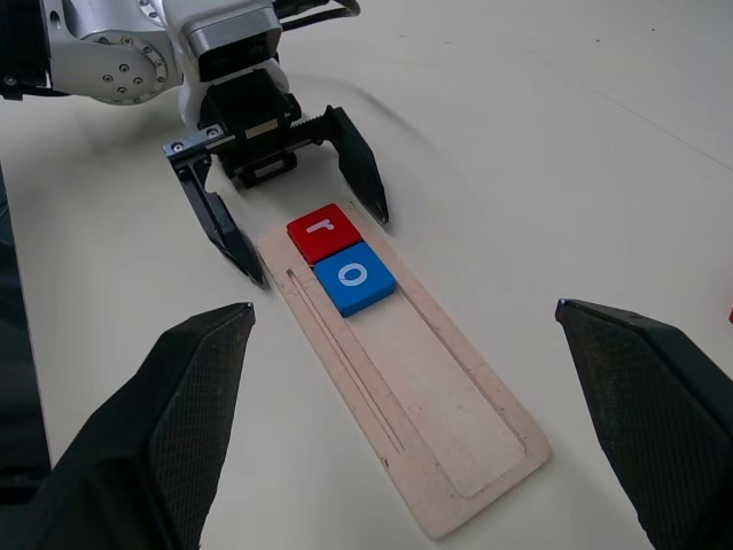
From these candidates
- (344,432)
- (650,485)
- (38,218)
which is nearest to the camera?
(650,485)

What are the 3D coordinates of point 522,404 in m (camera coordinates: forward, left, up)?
(0.203, -0.070, -0.058)

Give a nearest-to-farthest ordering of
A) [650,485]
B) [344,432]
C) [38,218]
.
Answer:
[650,485]
[344,432]
[38,218]

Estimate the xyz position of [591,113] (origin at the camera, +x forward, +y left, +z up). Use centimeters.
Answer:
(31.2, -15.6, 11.2)

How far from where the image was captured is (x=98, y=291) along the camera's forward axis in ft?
0.785

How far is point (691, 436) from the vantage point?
0.063m

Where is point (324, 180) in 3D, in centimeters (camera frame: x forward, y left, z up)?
(28.5, 2.7, 5.9)

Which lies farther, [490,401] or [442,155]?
[442,155]

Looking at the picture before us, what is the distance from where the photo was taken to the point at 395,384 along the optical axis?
208mm

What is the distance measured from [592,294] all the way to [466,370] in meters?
0.081

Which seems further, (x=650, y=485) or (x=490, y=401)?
(x=490, y=401)

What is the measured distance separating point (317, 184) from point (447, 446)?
17.2 cm

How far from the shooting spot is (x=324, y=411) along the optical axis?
0.205 m

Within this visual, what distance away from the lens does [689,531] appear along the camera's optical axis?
63 mm

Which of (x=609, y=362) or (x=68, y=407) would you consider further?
(x=68, y=407)

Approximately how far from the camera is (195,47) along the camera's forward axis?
20.0 cm

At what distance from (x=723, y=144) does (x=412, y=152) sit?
0.206 meters

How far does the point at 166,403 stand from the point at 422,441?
152 mm

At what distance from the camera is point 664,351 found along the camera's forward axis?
0.070 meters

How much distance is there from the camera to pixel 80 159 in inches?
12.08

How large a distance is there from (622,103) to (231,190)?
0.276 meters

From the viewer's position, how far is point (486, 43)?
37.0 centimetres

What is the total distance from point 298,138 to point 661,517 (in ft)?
0.814
